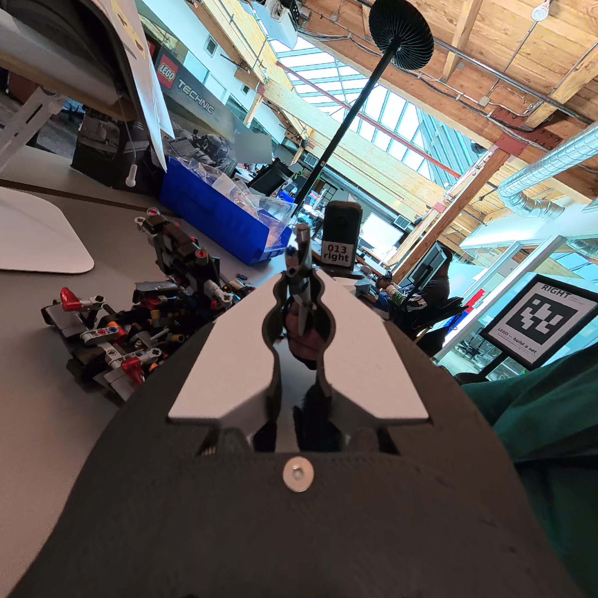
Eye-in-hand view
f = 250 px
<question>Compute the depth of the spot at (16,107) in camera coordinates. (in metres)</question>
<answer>Close to 2.6 m.</answer>
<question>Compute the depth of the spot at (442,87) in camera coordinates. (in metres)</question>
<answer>Close to 3.5 m.</answer>
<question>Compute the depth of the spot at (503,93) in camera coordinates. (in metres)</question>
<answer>Close to 3.2 m.</answer>
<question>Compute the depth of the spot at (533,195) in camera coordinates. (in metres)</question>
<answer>Close to 4.0 m.</answer>
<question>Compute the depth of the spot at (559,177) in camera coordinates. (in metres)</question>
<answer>Close to 3.2 m.</answer>
